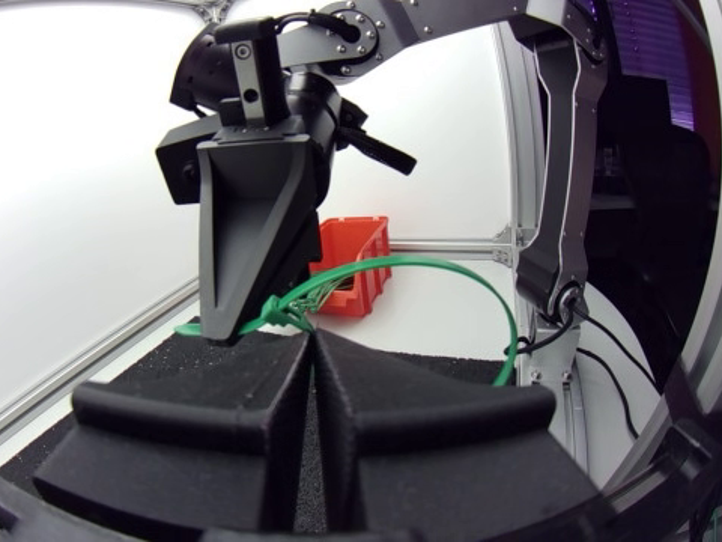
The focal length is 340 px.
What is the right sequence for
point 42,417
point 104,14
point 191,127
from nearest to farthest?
1. point 191,127
2. point 42,417
3. point 104,14

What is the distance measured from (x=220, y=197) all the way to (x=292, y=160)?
0.111 feet

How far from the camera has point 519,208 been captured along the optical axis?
668mm

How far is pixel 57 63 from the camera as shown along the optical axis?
359mm

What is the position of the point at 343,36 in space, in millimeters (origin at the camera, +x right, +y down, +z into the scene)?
(-6, -147, 179)

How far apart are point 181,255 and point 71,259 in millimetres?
293

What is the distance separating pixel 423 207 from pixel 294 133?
689 millimetres

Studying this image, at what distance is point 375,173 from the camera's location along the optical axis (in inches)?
30.90

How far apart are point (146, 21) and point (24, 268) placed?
62.7cm

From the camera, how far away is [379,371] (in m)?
0.065

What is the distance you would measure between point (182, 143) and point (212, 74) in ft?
0.202

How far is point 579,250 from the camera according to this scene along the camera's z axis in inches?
12.57

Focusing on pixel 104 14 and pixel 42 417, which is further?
pixel 104 14

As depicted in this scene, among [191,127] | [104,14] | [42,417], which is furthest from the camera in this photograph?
[104,14]

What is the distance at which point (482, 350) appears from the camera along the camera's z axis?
0.475 m

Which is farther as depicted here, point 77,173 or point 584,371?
point 77,173

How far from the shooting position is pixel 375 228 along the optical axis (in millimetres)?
708

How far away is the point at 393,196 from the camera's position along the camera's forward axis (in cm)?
79.5

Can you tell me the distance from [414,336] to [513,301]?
7.97 inches

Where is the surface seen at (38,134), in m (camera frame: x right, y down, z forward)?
(-0.567, -0.236, 0.364)

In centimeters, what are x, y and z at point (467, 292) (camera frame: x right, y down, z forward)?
(20.3, 4.3, 62.8)

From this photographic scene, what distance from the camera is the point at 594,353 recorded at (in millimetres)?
407
